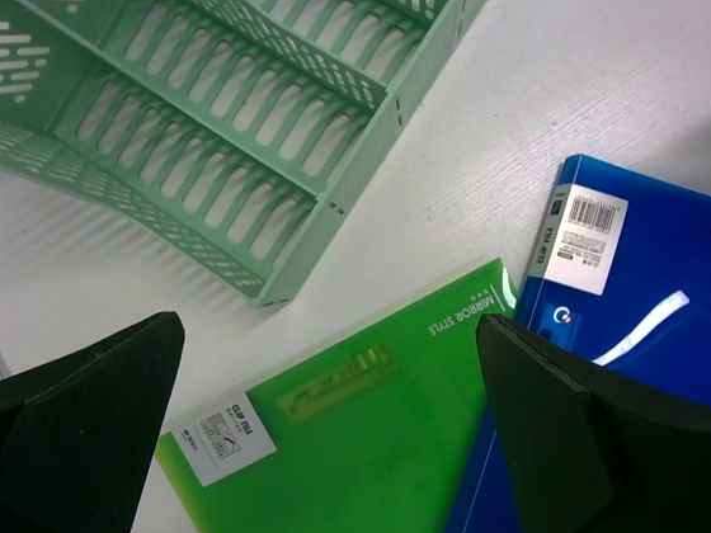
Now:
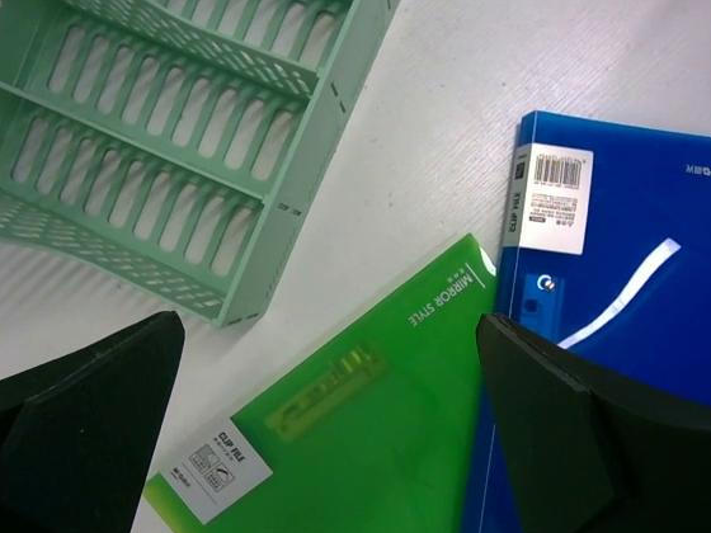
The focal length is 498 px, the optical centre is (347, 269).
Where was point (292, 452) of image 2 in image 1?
[298, 434]
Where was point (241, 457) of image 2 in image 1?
[250, 430]
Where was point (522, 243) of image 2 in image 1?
[547, 275]
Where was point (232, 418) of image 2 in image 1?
[247, 392]
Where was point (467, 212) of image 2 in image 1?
[499, 238]
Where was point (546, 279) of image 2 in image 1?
[564, 312]
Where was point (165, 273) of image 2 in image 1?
[208, 247]
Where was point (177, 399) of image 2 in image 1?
[197, 366]
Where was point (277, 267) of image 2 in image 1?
[313, 259]
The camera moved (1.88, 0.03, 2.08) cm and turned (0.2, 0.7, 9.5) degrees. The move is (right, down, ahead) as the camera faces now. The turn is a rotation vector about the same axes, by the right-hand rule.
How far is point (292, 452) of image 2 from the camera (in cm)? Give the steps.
Same point in image 1: (298, 434)
Lens distortion: small
Corrected for the turn = (298, 434) rotated by (-0.2, -0.7, -9.5) degrees = (320, 442)
Shift in x = 320 - 292 = 28 px
Pixels from centre = 320 - 347 = -27 px
Depth = (focal length * move right - pixels from centre * move ahead) / shift = (498 * 1.88 - (-27) * 2.08) / 28 = (936.24 - (-56.16)) / 28 = 992.4 / 28 = 35.4 cm
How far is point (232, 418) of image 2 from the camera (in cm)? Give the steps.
Same point in image 1: (247, 392)
Lens distortion: small
Corrected for the turn = (247, 392) rotated by (-0.2, -0.7, -9.5) degrees = (262, 409)
Shift in x = 262 - 232 = 30 px
Pixels from centre = 262 - 347 = -85 px
Depth = (focal length * move right - pixels from centre * move ahead) / shift = (498 * 1.88 - (-85) * 2.08) / 30 = (936.24 - (-176.8)) / 30 = 1113.04 / 30 = 37.1 cm
